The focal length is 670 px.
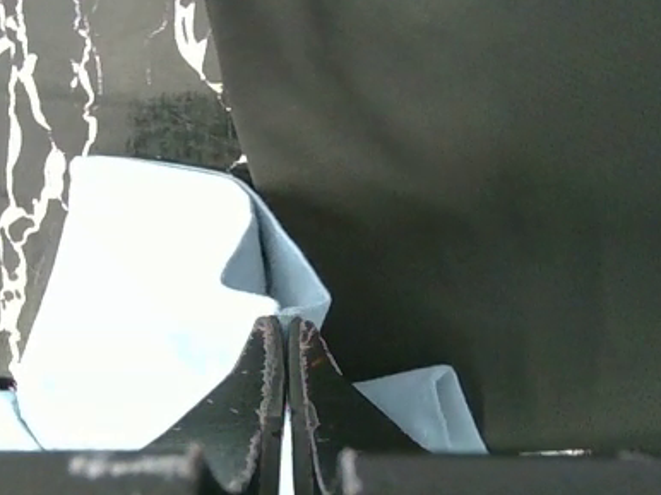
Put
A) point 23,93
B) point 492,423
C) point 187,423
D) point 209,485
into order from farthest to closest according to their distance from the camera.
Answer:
point 23,93 → point 492,423 → point 187,423 → point 209,485

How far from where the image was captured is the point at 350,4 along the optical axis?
0.20 meters

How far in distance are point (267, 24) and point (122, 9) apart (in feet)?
0.26

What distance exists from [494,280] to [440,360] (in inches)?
1.17

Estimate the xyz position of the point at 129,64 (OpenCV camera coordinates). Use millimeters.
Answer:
(-78, -71, 256)

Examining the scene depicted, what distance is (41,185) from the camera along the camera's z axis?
283mm

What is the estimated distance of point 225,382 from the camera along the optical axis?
0.342ft

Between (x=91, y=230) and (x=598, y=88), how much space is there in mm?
187

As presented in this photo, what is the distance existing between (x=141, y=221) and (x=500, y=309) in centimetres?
13.4

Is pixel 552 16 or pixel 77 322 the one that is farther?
pixel 77 322

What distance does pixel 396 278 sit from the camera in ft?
0.67

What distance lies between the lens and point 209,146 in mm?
243

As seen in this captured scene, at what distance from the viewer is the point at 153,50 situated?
0.25 meters

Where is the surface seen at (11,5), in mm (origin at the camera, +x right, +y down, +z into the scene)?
(-138, -105, 281)

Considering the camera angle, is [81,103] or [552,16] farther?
[81,103]

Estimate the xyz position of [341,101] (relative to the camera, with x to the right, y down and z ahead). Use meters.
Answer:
(0.003, -0.044, 0.203)

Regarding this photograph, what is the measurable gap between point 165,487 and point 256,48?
0.639ft

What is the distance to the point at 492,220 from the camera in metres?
0.19

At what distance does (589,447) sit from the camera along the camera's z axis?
18.4cm

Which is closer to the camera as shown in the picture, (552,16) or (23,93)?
(552,16)

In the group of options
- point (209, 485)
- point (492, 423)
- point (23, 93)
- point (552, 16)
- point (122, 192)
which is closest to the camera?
point (209, 485)

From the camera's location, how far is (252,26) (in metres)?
0.21

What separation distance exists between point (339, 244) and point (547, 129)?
0.228 feet
